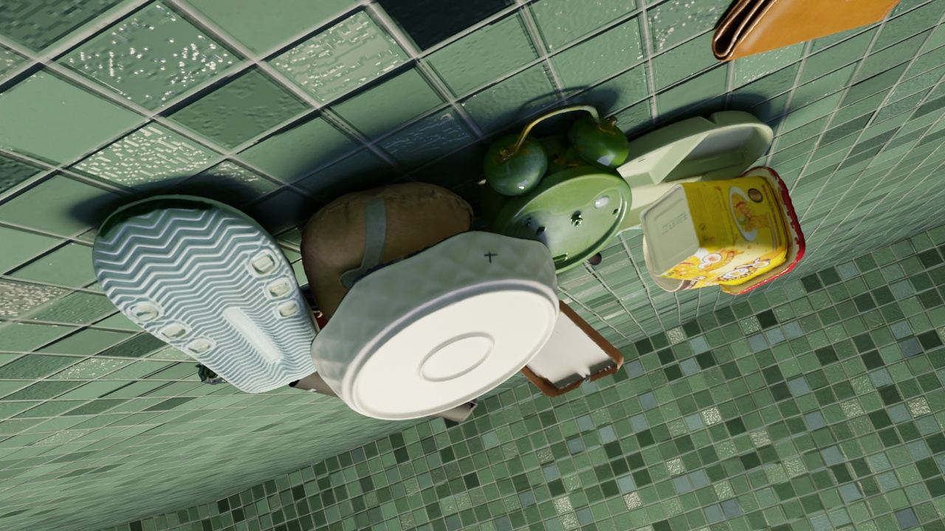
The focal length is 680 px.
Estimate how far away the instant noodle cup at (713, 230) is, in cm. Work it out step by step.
Edge pixels: (643, 232), (803, 232)
Actual size across the line of sight ≈ 16.4 cm
Size in pixels = 803 - 643 = 160 px
Depth = focal length × actual size / size in pixels = 680 × 16.4 / 160 = 69.7 cm
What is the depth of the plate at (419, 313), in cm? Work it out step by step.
Edge pixels: (317, 373), (555, 266)
Actual size across the line of sight ≈ 20.3 cm
Size in pixels = √((555 - 317)² + (373 - 266)²) = 261 px
Depth = focal length × actual size / size in pixels = 680 × 20.3 / 261 = 52.9 cm
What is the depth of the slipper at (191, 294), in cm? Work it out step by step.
Edge pixels: (97, 232), (316, 369)
Actual size across the line of sight ≈ 19.3 cm
Size in pixels = √((316 - 97)² + (369 - 232)²) = 258 px
Depth = focal length × actual size / size in pixels = 680 × 19.3 / 258 = 50.9 cm
